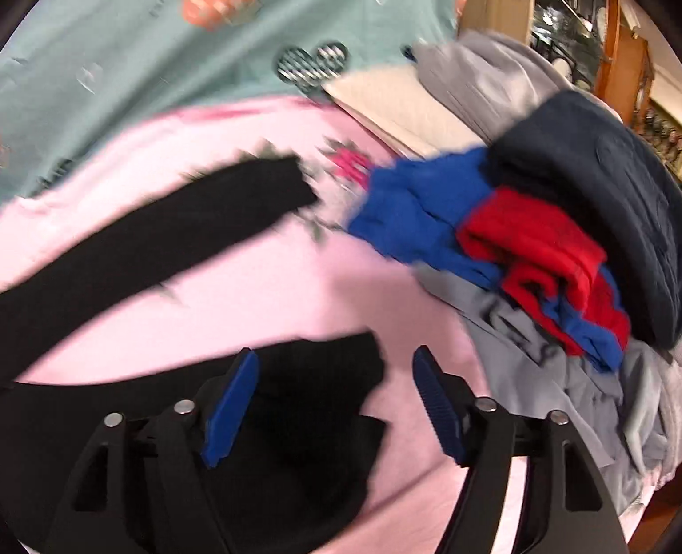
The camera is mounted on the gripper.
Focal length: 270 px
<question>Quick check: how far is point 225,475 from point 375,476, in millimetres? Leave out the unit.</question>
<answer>89</answer>
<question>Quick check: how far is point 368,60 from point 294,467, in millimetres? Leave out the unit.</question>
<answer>640</answer>
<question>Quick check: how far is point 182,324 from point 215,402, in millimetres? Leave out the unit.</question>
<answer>143</answer>
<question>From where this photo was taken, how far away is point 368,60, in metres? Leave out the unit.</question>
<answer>0.434</answer>
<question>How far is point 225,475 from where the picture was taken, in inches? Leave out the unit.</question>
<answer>4.6</answer>
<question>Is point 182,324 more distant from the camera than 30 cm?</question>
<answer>no</answer>
